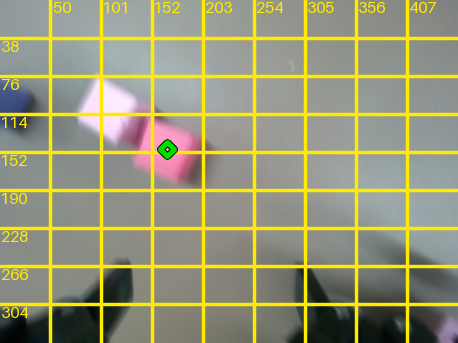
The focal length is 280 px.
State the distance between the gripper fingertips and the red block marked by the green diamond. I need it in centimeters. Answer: 20.6 centimetres
